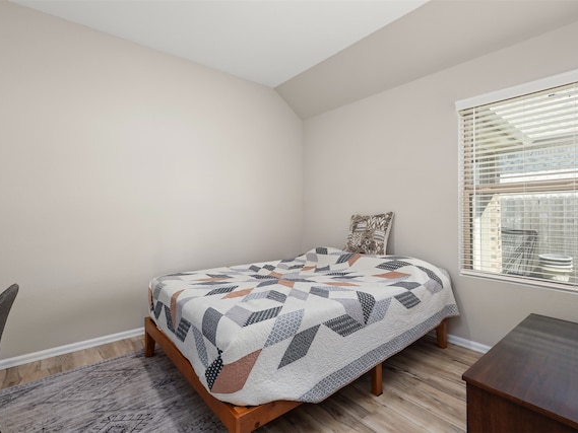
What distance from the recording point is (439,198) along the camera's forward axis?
269cm

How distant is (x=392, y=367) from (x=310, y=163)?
264 cm

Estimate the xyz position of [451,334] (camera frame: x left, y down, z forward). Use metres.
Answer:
(-1.43, 1.04, 2.61)

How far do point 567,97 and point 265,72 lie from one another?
107 inches

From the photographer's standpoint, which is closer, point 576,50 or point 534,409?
point 534,409

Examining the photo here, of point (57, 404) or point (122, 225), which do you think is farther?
point (122, 225)

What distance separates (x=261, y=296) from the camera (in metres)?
1.83

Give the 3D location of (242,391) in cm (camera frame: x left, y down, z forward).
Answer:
(20, 77, 133)

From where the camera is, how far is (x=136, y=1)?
90.3 inches

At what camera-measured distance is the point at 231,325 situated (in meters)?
1.42

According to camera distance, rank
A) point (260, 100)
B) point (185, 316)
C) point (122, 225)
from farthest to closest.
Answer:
point (260, 100), point (122, 225), point (185, 316)

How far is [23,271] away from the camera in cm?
236

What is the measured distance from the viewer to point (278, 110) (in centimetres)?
391

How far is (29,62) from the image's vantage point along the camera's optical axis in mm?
2376

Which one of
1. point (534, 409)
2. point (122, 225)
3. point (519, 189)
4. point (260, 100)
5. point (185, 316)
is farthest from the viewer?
point (260, 100)

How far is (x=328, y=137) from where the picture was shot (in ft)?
12.4

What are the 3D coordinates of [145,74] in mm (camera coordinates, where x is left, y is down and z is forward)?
(1369, -1362, 2902)

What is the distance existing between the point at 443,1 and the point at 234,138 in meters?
2.31

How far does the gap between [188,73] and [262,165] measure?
127 cm

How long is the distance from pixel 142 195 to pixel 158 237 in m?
0.44

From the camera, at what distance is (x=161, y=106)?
299 centimetres

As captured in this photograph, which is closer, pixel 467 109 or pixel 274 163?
pixel 467 109

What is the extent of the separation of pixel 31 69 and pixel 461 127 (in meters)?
3.52
